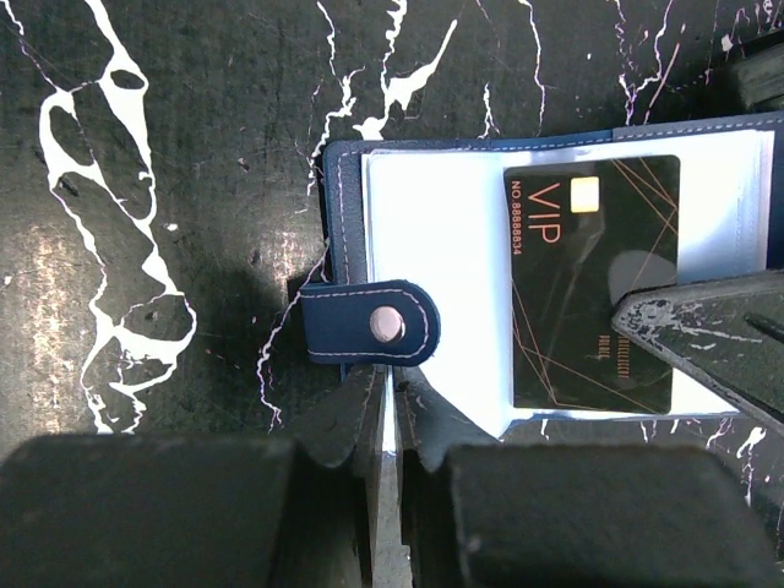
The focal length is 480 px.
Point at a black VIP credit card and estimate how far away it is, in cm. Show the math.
Location: (594, 223)
Opposite edges: (592, 162), (592, 409)
Span in the image = 409 - 162 = 247 px
Real span ≈ 8.3 cm
Depth = focal length × real span / span in the image = 480 × 8.3 / 247 = 16.1 cm
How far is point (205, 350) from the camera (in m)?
0.135
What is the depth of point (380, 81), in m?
0.144
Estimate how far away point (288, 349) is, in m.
0.145
